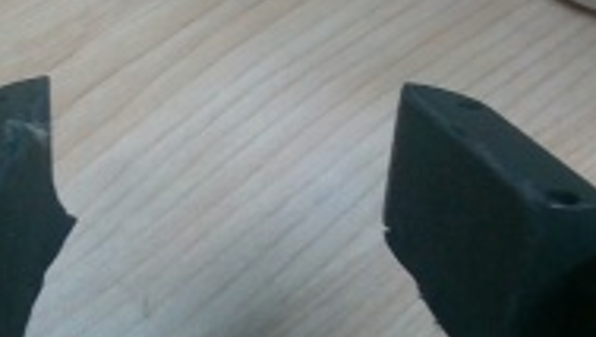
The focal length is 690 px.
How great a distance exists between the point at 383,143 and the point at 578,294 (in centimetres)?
8.4

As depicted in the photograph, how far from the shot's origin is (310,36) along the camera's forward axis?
0.587 ft

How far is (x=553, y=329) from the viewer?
0.083m

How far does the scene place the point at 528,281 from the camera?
0.081 m

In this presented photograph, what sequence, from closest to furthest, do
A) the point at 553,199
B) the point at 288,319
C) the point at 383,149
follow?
1. the point at 553,199
2. the point at 288,319
3. the point at 383,149

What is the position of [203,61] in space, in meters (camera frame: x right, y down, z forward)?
(-0.025, -0.028, 0.174)

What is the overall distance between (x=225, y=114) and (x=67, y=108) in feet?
0.132

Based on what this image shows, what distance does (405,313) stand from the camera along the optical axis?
0.142m

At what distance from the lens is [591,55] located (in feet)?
0.580

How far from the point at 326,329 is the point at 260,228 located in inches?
0.99

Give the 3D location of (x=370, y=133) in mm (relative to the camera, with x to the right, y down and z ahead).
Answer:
(16, -8, 164)

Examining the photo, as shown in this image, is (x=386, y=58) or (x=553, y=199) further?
(x=386, y=58)

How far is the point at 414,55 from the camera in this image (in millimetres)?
176

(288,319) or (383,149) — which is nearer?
(288,319)

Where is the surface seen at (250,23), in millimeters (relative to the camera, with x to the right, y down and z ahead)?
(-13, -39, 181)

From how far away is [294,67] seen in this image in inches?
6.84

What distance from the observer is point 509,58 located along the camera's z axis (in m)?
0.176

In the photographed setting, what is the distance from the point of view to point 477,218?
0.088 metres

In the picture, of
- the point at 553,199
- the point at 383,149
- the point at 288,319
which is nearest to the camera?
the point at 553,199

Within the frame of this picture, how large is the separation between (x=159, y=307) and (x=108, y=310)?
0.011 metres

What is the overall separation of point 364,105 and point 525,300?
0.301ft

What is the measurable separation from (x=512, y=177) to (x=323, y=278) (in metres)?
0.069
